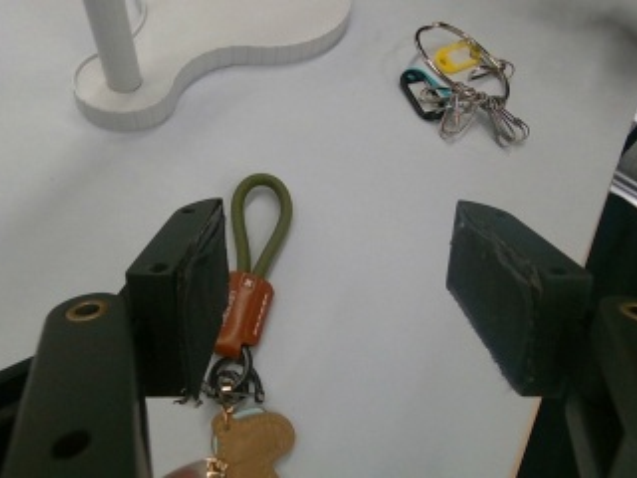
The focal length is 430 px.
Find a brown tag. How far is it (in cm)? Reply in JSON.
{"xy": [255, 437], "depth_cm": 18.3}
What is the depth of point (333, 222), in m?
0.251
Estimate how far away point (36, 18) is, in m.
0.289
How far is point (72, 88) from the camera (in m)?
0.252
